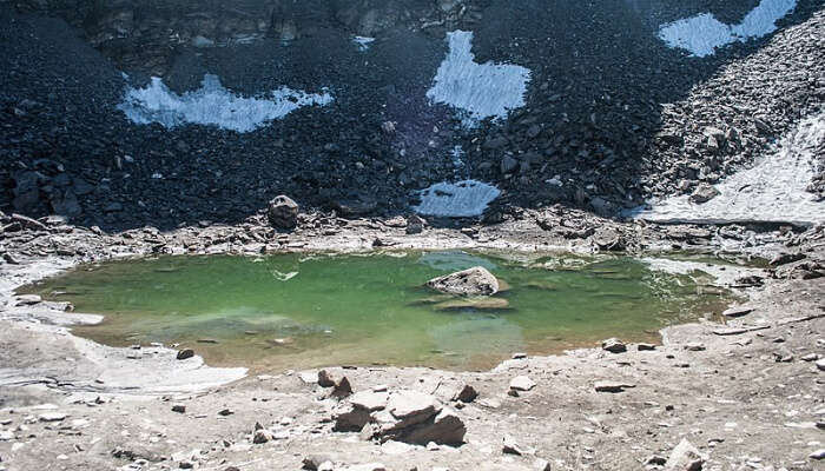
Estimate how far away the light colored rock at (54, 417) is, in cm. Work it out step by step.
Edges: (38, 417), (68, 415)
Actual size: about 35.6 cm
Size in pixels = sqrt((68 - 38)^2 + (417 - 415)^2) = 30 px
Focal length: about 610 px
Distance from the camera = focal length * actual size / size in pixels = 610 * 35.6 / 30 = 723.9 cm
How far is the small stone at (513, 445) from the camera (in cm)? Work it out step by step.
Edges: (502, 451), (524, 451)
Actual size: about 23.0 cm
Size in pixels = 524 - 502 = 22 px
Distance from the camera = focal length * actual size / size in pixels = 610 * 23.0 / 22 = 637.7 cm
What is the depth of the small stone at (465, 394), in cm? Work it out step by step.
Edges: (470, 385), (456, 401)
Actual size: about 29.4 cm
Size in pixels = sqrt((470 - 456)^2 + (401 - 385)^2) = 21 px
Distance from the camera = focal length * actual size / size in pixels = 610 * 29.4 / 21 = 854.0 cm
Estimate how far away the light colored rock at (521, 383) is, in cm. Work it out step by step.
Edges: (509, 383), (536, 383)
Actual size: about 38.6 cm
Size in pixels = 536 - 509 = 27 px
Distance from the camera = focal length * actual size / size in pixels = 610 * 38.6 / 27 = 872.1 cm
